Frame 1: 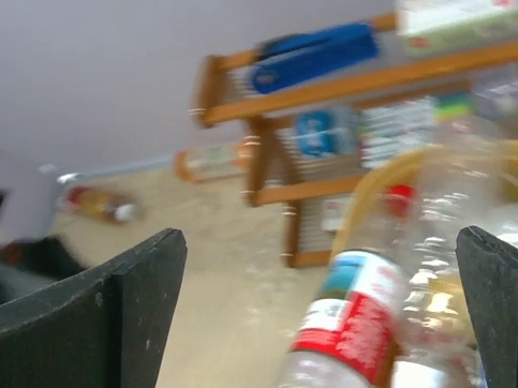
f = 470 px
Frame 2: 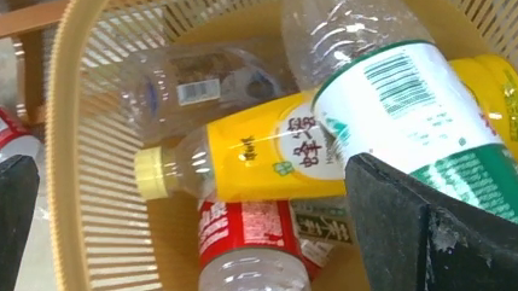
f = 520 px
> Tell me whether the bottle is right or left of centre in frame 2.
Right
